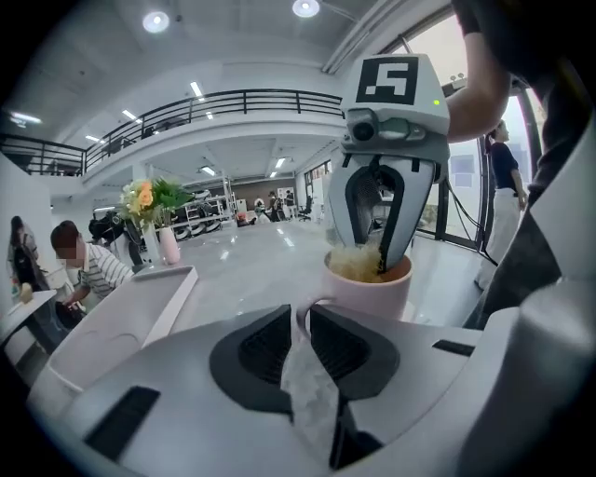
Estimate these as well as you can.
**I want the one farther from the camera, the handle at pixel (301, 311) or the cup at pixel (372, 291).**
handle

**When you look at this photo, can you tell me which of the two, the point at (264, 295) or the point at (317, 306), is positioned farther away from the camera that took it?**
point at (264, 295)

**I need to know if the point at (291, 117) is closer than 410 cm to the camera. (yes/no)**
Yes.

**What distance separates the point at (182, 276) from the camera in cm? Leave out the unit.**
27.6

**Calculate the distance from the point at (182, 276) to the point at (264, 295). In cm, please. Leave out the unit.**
22.9

